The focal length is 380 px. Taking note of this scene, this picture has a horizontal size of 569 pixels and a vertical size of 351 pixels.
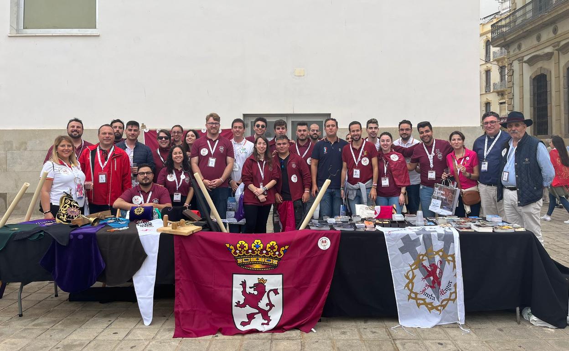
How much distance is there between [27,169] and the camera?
8.71 m

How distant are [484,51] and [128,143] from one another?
128 feet

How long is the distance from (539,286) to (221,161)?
384 centimetres

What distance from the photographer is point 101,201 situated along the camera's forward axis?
466cm

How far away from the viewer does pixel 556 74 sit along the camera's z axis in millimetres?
20188

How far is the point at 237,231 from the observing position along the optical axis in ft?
16.5

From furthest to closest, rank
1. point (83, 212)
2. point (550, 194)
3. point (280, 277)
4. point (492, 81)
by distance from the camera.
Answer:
1. point (492, 81)
2. point (550, 194)
3. point (83, 212)
4. point (280, 277)

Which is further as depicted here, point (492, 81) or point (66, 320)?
point (492, 81)

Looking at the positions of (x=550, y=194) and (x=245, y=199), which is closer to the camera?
(x=245, y=199)

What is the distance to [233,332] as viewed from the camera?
3137mm

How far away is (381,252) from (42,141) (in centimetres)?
841

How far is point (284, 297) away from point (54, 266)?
2.05 m

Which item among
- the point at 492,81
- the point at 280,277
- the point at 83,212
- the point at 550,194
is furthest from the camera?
the point at 492,81

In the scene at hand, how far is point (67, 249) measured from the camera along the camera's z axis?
3.34 m

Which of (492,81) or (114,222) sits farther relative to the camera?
(492,81)

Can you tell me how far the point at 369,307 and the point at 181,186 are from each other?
2886mm

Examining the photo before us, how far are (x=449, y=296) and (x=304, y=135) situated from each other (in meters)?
2.85

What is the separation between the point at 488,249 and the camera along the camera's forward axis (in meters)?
3.32

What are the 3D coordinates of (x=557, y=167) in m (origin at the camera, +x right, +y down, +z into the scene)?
(5.85, -0.17, 8.05)

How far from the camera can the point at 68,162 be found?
13.8 ft

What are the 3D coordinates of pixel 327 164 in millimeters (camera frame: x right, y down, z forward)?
(587, -154, 5172)

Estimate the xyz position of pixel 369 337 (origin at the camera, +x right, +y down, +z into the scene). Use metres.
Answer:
(0.69, 1.32, 3.06)

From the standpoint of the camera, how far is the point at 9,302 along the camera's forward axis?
3.88 meters
